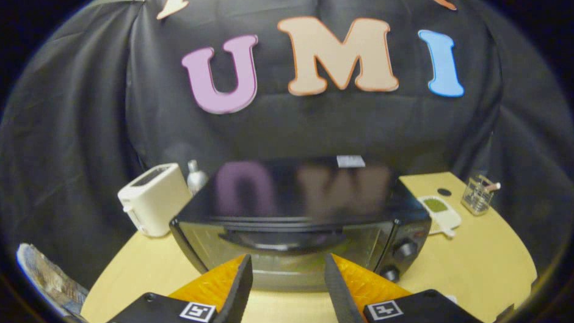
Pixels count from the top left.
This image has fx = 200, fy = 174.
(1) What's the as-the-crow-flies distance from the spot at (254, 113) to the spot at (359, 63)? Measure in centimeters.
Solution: Estimated: 37.8 centimeters.
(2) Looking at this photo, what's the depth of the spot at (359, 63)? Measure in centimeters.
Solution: I'd estimate 51.3 centimeters.
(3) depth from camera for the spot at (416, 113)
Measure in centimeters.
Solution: Approximately 54.8 centimeters.
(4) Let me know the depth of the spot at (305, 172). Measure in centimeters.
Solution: 33.0 centimeters or so.
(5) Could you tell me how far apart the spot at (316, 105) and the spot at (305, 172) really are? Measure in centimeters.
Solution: My estimate is 34.5 centimeters.
